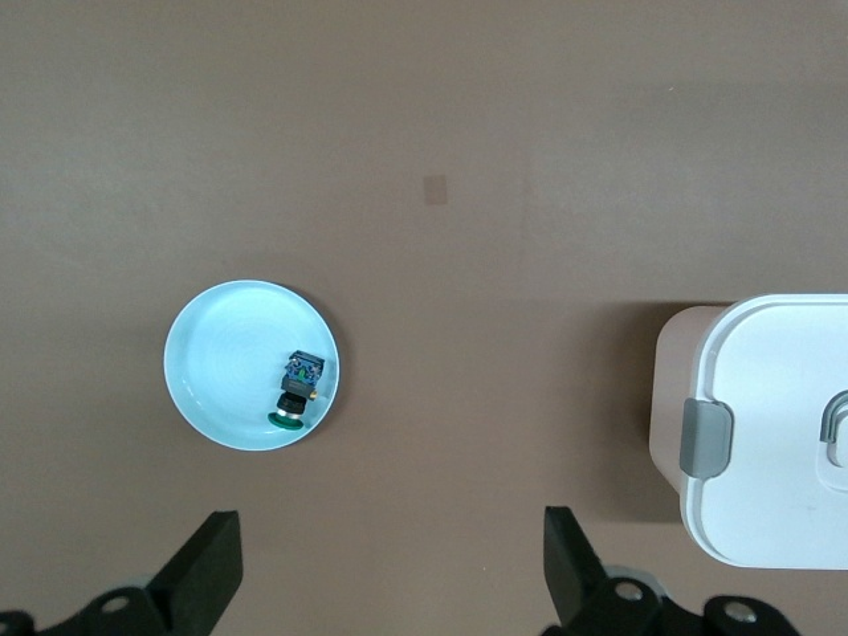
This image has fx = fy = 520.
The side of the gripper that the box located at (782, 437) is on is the right.
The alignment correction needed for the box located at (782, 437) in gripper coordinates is 30 centimetres to the right and 5 centimetres down.
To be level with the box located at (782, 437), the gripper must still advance 25 centimetres.
